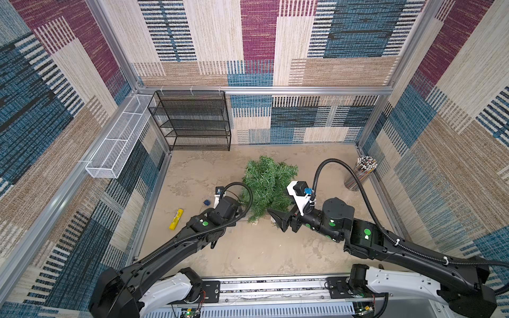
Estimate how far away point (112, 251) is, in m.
0.79
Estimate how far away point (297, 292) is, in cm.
75.2
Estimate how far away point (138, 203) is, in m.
0.96
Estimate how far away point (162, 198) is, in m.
1.02
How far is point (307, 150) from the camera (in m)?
1.20
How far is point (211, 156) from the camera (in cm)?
118.7
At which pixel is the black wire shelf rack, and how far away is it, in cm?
(187, 120), 113.1 cm
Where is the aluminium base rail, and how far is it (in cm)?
(235, 298), 73.9 cm
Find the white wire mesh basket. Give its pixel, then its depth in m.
(107, 162), 0.709 m
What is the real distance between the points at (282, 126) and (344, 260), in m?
0.74
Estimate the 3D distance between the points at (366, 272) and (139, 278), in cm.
65.5
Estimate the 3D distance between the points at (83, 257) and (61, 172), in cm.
28.7
